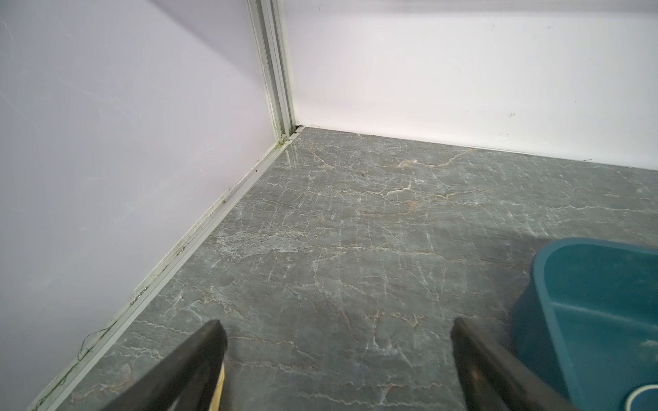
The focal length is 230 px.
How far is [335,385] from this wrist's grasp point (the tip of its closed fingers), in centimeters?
10.2

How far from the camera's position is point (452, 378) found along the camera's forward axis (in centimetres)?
16.5

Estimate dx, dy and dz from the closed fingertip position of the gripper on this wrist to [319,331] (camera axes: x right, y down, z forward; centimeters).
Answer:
(-1.0, 5.0, 9.9)

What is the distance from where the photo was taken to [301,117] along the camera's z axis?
0.485 meters

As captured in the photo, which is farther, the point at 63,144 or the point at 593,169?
the point at 593,169

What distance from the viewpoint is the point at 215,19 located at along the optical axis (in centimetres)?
30.5

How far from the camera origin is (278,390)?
0.545 ft

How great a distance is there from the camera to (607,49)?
29.0cm

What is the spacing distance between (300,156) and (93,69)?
24.3 cm

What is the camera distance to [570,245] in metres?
0.160

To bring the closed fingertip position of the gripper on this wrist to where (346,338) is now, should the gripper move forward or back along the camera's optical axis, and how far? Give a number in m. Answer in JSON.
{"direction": "forward", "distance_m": 0.093}

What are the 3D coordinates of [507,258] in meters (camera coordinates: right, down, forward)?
(0.171, 0.052, 0.228)

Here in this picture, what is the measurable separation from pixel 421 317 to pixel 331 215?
14.1 centimetres

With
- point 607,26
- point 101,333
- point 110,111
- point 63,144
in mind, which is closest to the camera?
point 63,144

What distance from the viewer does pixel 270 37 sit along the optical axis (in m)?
0.390

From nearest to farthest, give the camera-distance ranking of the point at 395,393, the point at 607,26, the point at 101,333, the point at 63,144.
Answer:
1. the point at 395,393
2. the point at 63,144
3. the point at 101,333
4. the point at 607,26

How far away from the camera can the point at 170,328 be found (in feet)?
0.658

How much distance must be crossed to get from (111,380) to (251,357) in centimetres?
10.6

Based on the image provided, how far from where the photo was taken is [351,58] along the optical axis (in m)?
0.390

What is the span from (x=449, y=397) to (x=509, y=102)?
383mm

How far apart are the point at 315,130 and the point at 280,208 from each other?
0.665ft

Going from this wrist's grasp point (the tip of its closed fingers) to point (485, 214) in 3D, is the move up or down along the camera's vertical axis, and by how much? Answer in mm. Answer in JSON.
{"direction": "up", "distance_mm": 38}

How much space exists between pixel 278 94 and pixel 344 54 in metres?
0.140

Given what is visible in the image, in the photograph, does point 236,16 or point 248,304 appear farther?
point 236,16

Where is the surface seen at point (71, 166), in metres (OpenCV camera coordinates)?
(-0.226, -0.028, 0.199)

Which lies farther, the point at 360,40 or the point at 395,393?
the point at 360,40

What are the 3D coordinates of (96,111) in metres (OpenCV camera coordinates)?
(-0.213, -0.076, 0.208)
